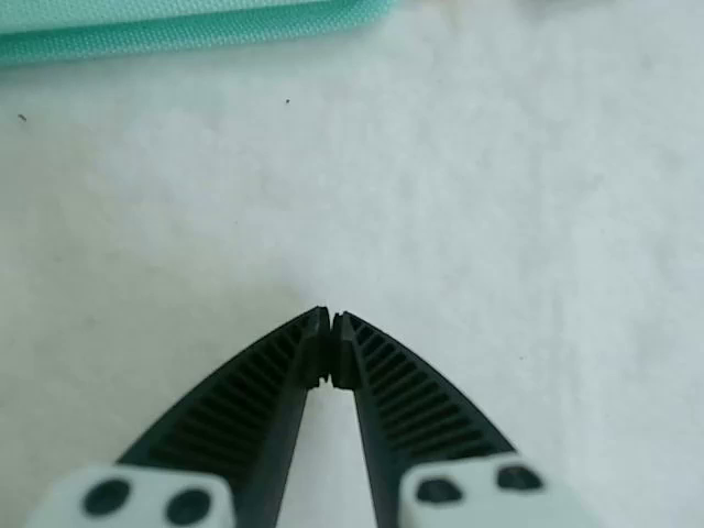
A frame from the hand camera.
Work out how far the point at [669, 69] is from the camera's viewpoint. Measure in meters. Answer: around 0.156 meters
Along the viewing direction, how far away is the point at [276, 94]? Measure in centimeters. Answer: around 14.3 centimeters
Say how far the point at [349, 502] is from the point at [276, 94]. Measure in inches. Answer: around 4.5 inches
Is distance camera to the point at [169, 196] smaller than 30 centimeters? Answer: yes
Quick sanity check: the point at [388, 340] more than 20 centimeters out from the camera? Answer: no
